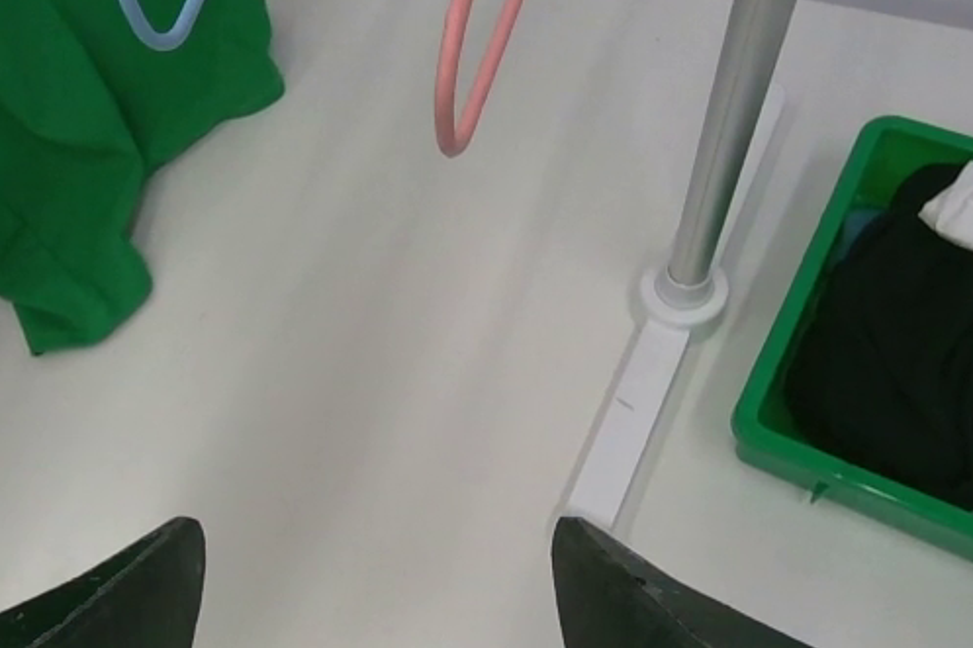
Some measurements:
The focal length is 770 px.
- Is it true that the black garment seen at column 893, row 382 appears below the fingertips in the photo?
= no
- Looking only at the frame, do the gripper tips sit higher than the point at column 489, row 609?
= yes
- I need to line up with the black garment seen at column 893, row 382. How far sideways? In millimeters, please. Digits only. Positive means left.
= -263
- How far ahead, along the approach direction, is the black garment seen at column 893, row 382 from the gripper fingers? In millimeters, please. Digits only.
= 190
